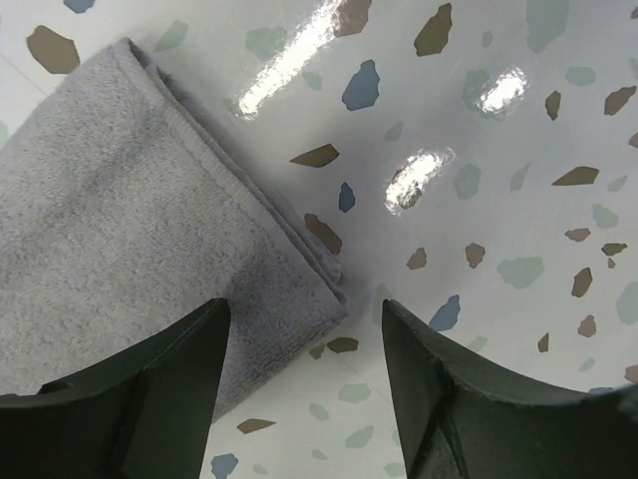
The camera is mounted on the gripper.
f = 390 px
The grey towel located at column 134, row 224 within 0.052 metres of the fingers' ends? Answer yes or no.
no
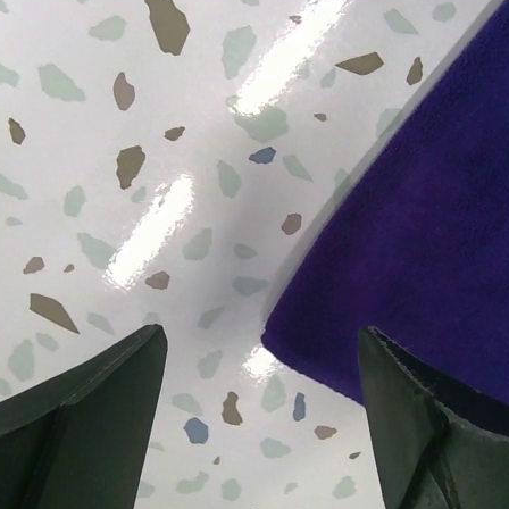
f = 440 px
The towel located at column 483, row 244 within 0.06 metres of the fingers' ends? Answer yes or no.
no
